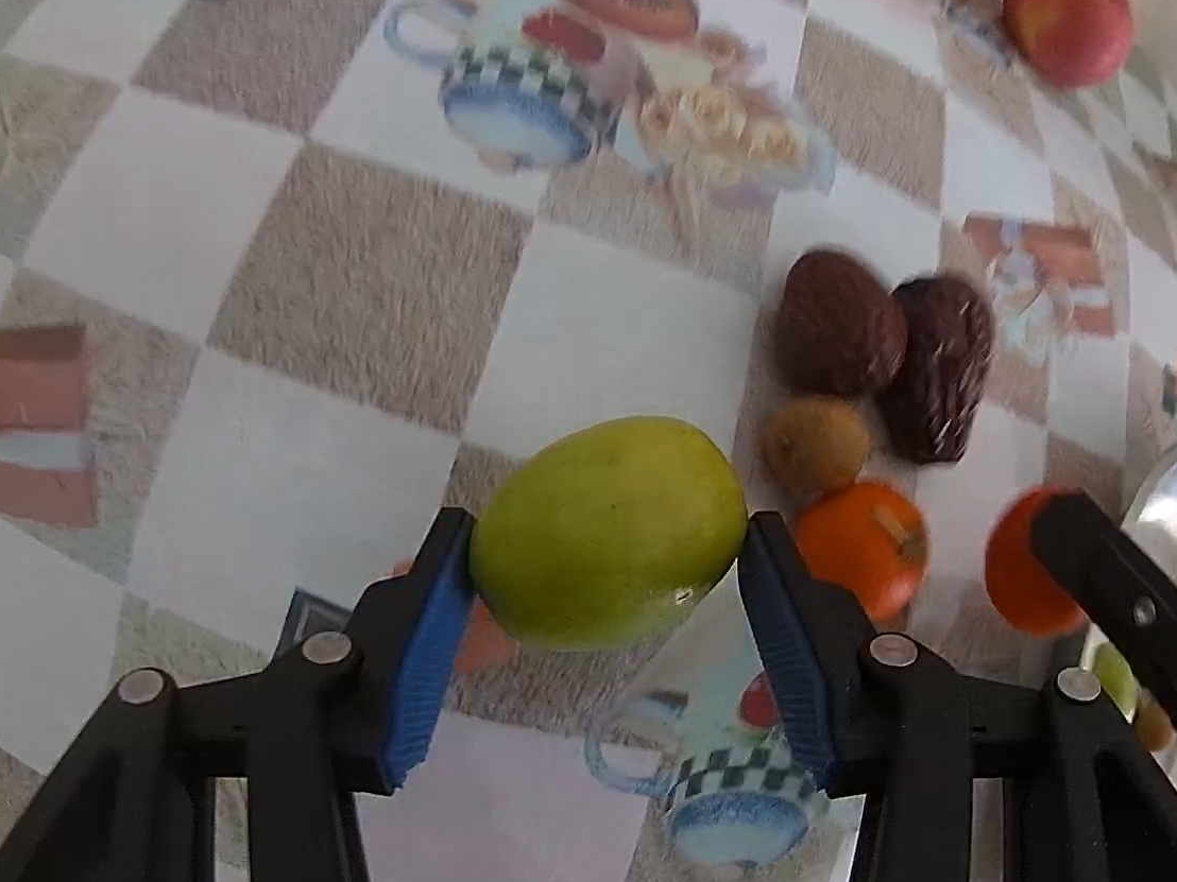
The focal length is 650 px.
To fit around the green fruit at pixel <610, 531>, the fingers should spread 48 mm.
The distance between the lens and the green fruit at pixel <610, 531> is 97 mm.
